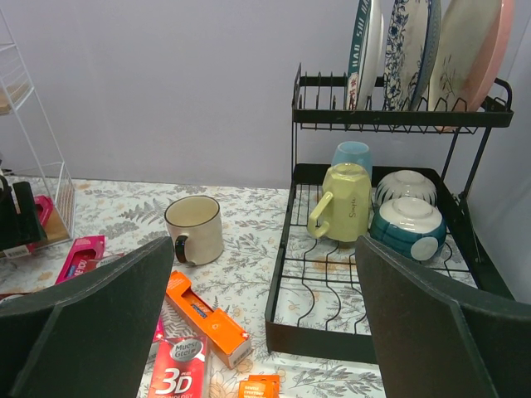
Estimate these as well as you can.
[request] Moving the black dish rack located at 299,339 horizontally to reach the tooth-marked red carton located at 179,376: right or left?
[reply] left
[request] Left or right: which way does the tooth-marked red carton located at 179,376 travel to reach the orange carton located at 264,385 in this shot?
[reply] right
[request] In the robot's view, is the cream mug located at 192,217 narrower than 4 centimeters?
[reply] no
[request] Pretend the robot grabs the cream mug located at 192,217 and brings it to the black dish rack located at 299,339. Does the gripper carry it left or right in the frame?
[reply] right
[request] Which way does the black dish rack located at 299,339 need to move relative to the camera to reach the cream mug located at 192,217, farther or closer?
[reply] farther
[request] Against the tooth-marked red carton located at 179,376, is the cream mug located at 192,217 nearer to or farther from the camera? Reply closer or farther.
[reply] farther
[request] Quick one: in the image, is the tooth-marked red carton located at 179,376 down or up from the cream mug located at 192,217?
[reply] down
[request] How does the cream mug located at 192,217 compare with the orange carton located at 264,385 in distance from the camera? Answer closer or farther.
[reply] farther
